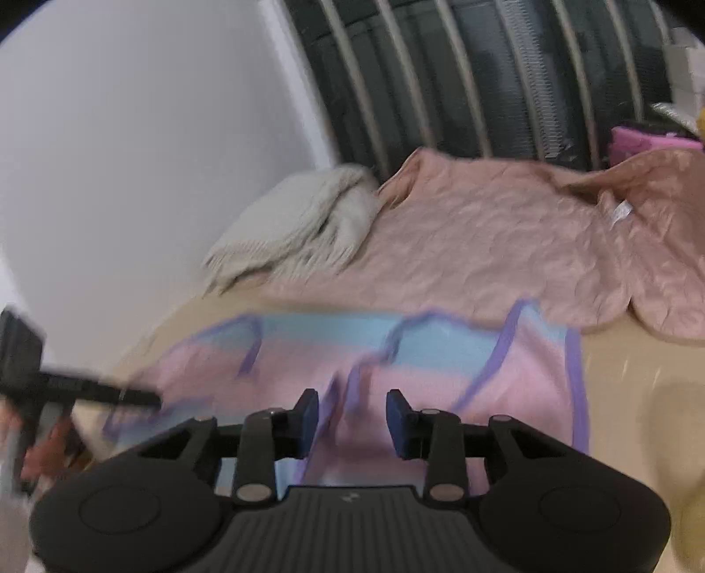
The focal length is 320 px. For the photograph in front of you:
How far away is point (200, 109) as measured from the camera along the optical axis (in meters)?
0.581

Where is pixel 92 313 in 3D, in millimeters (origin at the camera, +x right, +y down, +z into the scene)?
(-457, -11, 444)

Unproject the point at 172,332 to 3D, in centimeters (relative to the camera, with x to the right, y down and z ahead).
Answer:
(-30.5, 2.1, 49.7)

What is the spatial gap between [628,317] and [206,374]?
1.438 ft

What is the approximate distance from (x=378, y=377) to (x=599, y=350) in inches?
7.22

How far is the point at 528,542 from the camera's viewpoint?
0.127 feet

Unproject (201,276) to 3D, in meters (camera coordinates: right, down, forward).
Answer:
(-0.321, -0.094, 0.646)

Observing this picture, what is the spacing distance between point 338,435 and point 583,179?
54.2 centimetres

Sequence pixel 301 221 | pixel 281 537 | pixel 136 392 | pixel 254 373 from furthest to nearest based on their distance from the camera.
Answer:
pixel 301 221 > pixel 254 373 > pixel 136 392 > pixel 281 537

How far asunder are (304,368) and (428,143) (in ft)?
2.089

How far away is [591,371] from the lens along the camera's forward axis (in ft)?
0.622

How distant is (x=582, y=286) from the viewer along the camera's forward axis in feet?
0.852

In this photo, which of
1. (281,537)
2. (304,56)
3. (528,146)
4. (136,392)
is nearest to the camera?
(281,537)

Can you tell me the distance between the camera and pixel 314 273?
1.499 feet

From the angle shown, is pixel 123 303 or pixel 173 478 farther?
pixel 123 303

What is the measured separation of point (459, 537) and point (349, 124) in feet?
3.120

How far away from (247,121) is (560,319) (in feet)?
2.696

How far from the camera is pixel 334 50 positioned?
26.04 inches

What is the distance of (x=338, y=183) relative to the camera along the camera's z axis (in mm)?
544

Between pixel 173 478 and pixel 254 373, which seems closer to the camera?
pixel 173 478

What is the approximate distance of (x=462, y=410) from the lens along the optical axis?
206mm

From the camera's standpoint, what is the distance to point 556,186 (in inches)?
19.85

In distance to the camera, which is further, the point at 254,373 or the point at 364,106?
the point at 364,106
